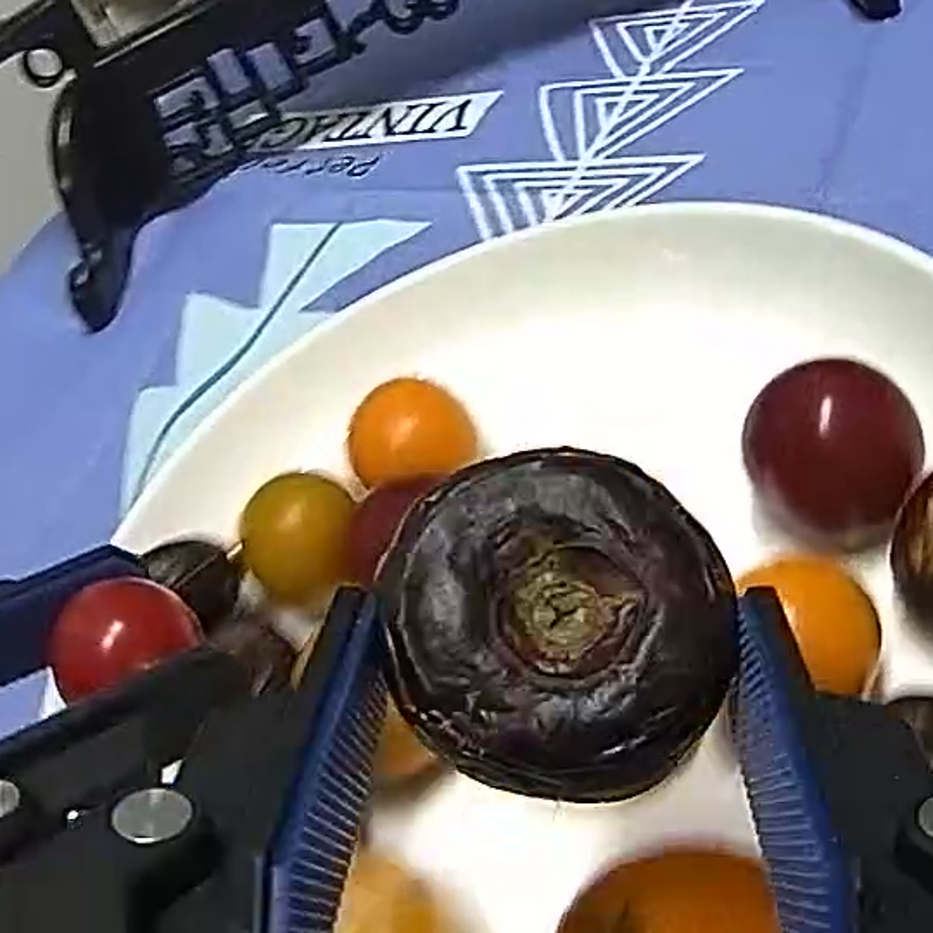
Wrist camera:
**If something is placed just right of the red tomato at 116,624 in the picture, is it on the side of the red tomato at 116,624 that faces the dark fruit at 557,602?**
yes

**After a horizontal flip of the image, would the dark fruit at 557,602 sit on the left side of the red tomato at 116,624?**
yes

